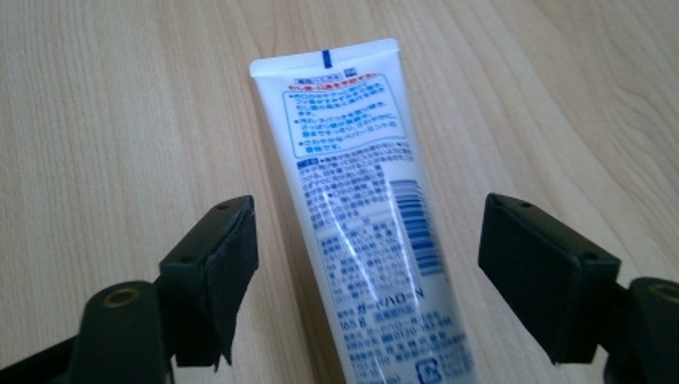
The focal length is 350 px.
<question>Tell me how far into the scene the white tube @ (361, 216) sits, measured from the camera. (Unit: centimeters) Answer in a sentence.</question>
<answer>From the lens, the white tube @ (361, 216) is about 11.9 centimeters away.</answer>
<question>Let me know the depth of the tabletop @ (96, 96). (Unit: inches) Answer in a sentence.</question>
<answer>Looking through the camera, the tabletop @ (96, 96) is about 5.6 inches away.</answer>
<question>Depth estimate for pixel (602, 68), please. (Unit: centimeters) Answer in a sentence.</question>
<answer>The camera is separated from pixel (602, 68) by 15.8 centimeters.</answer>
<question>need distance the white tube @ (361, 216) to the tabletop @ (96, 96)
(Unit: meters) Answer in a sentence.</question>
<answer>Measured point to point, the white tube @ (361, 216) and the tabletop @ (96, 96) are 0.119 meters apart.</answer>
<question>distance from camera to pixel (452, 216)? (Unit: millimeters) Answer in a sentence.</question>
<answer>Pixel (452, 216) lies at roughly 141 millimeters from the camera.</answer>
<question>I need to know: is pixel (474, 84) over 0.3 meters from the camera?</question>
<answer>no</answer>
